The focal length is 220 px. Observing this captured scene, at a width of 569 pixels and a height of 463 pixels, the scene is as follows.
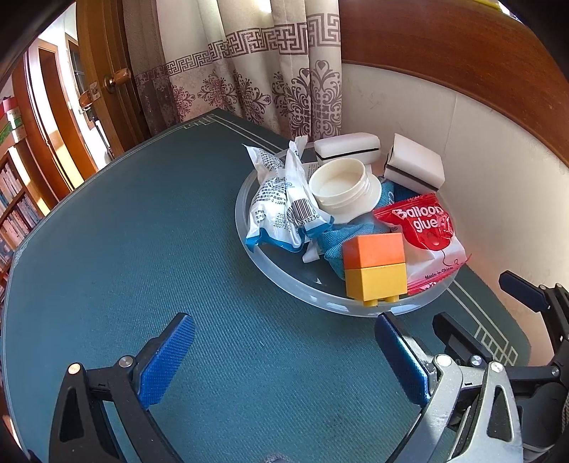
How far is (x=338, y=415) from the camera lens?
0.387 feet

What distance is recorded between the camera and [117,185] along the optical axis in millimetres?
317

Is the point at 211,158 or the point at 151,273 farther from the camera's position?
the point at 211,158

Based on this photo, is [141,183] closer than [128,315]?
No

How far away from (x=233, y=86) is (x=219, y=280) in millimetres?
452

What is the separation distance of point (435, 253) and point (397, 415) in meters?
0.120

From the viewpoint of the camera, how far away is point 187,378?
0.451 ft

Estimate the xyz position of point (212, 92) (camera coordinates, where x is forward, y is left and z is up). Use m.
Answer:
(0.517, 0.226, 0.486)

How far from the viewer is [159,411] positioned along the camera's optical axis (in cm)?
11.8

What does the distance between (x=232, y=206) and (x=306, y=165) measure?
10.0 centimetres

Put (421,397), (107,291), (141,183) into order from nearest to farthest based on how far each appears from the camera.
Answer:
(421,397)
(107,291)
(141,183)

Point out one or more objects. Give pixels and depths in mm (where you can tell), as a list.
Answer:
- blue-white wrapper [281,202]: 150 mm
- white jar lid [342,185]
- clear plastic bowl [267,272]
- blue cloth [331,239]: 161 mm
- wooden door [102,89]
- green mat [142,230]: 236 mm

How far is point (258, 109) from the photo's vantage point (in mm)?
342

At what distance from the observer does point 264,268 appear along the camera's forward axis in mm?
155

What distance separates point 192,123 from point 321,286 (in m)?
0.512

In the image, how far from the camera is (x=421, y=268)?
126 mm

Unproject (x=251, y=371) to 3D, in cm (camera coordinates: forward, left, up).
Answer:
(14.2, 2.5, -8.8)

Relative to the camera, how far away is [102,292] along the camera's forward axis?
0.605ft
